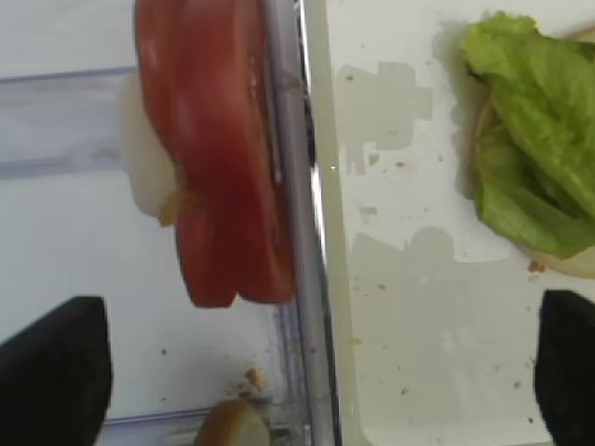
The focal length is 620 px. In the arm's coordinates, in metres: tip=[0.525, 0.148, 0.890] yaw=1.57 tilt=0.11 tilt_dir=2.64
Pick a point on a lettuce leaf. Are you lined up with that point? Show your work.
Lettuce leaf: pixel (586, 145)
Spot straight below the gripper: (304, 189)
Offset right in the image ≈ 0.079 m
Offset up in the image ≈ 0.024 m
Image right, in the arm's axes = (cos(yaw), sin(yaw)) = (cos(1.57), sin(1.57)) = (0.001, 1.000)
Image up, in the arm's axes = (-sin(yaw), cos(yaw)) = (-1.000, 0.001)
Move = offset right × image right + offset up × image up = 0.079 × (0.001, 1.000) + 0.024 × (-1.000, 0.001) = (-0.024, 0.079) m
Target = tip + move = (0.525, 0.148) + (-0.024, 0.079) = (0.501, 0.227) m
Length of the move = √((-0.024)² + 0.079²) = 0.083 m
Lined up (within 0.02 m)? 0.083 ≥ 0.02, so no
